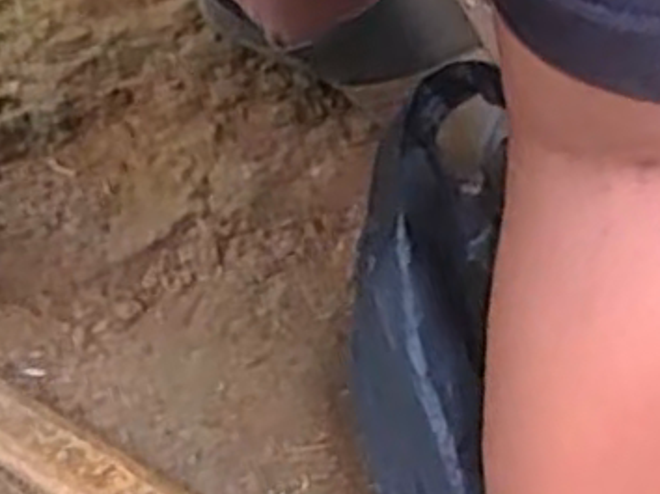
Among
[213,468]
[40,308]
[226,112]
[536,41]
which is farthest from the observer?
[226,112]

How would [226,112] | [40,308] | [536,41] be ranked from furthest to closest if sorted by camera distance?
[226,112], [40,308], [536,41]

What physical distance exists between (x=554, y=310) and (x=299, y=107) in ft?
1.445

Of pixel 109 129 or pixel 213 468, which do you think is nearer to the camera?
pixel 213 468

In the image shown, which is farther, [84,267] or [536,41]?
[84,267]

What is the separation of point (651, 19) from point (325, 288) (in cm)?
40.7

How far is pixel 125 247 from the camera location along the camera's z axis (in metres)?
0.647

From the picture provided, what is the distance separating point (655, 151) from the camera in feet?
0.829

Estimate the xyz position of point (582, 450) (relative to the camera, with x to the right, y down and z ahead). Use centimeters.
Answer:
(6.2, 5.0, 28.3)

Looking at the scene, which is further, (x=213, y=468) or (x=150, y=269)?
(x=150, y=269)

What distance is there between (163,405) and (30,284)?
116 millimetres

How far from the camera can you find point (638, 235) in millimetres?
262

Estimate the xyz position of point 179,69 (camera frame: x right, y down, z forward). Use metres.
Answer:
(-0.091, -0.107, 0.721)

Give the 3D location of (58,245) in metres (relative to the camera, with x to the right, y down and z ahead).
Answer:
(-0.149, -0.001, 0.652)

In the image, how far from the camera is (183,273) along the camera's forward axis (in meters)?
0.633

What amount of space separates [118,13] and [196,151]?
5.31 inches

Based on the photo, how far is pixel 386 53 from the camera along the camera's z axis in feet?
2.241

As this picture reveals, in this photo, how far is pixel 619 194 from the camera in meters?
0.265

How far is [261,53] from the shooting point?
71.8cm

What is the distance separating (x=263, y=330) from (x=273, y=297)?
26mm

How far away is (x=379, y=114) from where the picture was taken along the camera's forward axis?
2.258ft

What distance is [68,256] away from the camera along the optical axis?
2.120ft

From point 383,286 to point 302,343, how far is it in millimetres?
170
